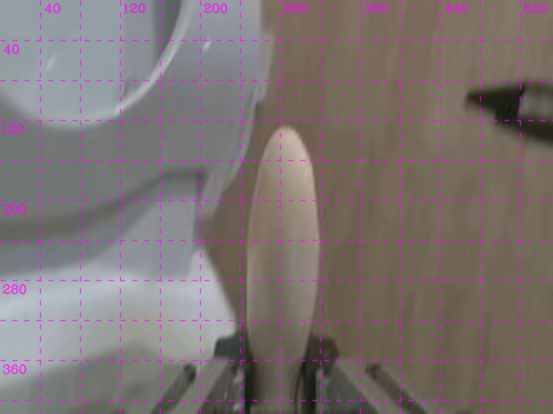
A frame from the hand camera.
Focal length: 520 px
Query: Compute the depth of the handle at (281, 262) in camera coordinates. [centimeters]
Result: Roughly 16.7 cm from the viewpoint.
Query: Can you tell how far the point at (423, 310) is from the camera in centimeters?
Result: Depth: 74.8 cm.
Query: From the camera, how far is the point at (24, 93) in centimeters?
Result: About 40.5 cm.
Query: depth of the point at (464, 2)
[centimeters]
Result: 69.2 cm.
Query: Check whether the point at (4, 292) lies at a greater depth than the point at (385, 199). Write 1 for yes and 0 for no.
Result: 0
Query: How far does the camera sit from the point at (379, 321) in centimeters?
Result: The camera is 78.7 cm from the point at (379, 321).
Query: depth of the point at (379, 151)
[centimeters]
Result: I'd say 77.0 cm.
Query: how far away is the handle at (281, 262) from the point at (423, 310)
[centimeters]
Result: It's about 62.4 cm.
